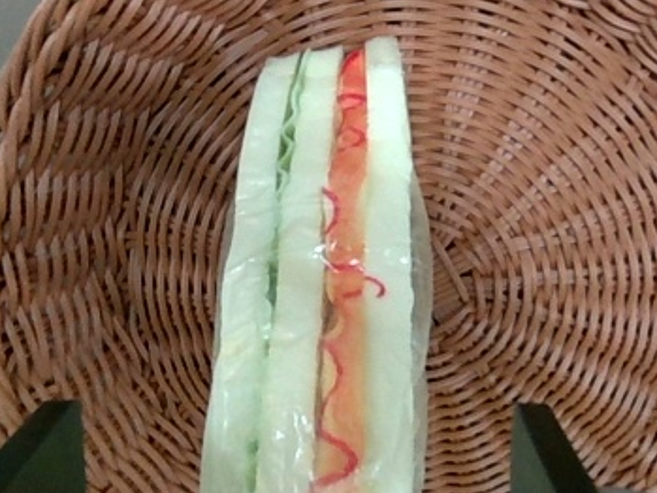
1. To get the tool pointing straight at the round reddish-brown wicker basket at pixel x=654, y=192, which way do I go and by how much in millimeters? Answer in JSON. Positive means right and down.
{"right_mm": 116, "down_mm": -33}
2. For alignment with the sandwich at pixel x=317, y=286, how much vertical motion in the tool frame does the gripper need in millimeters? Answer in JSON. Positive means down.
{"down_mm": -22}
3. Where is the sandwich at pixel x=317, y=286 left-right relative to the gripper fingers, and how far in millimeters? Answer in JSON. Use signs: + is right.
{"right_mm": 2}
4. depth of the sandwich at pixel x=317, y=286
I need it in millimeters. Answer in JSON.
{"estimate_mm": 185}
